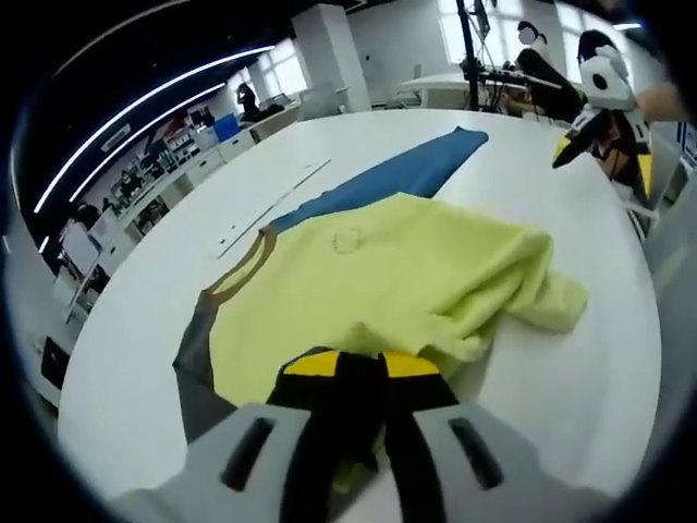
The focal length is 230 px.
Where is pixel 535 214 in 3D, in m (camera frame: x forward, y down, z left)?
(0.210, -0.050, -0.210)

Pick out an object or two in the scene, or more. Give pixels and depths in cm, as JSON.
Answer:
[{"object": "yellow T-shirt", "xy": [382, 272], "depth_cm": 19.9}, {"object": "thin white strip", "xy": [272, 205], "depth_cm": 36.3}]

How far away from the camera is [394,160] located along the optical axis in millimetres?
363

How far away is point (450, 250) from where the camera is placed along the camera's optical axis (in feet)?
0.59

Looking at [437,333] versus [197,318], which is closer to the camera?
[437,333]

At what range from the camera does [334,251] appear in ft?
0.77

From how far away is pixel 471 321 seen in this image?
122mm

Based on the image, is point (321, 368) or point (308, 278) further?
point (308, 278)

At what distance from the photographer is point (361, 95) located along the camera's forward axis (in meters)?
3.62

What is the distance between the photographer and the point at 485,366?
5.02 inches

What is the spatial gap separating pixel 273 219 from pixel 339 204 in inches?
3.97

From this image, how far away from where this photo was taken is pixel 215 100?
15.193ft

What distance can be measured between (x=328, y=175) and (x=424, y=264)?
27.0cm

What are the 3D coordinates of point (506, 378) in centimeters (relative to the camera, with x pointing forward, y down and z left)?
(11.6, 8.4, -10.2)

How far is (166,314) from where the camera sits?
0.793 feet

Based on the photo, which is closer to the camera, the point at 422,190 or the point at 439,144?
the point at 422,190

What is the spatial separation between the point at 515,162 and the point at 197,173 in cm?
229.4

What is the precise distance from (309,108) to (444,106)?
1587 mm
